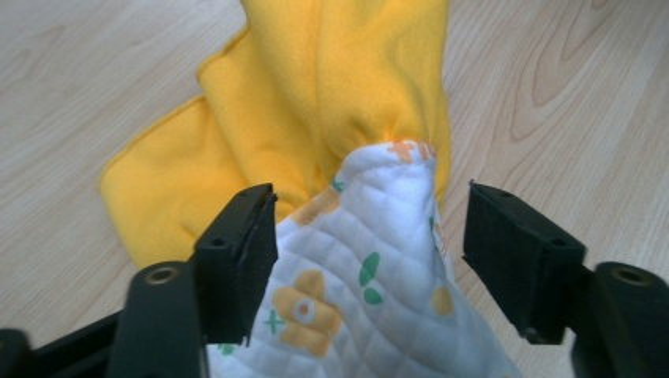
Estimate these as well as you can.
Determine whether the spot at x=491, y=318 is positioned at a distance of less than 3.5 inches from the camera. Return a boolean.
False
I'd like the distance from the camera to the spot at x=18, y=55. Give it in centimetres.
It's roughly 21.2 centimetres from the lens.
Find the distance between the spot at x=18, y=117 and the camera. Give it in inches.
Depth: 7.7 inches.
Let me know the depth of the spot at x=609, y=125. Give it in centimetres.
It's roughly 18.7 centimetres from the lens.
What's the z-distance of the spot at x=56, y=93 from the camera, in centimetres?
Roughly 20.2 centimetres.
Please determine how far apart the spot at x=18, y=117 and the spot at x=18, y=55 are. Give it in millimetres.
Straight line: 47 millimetres.
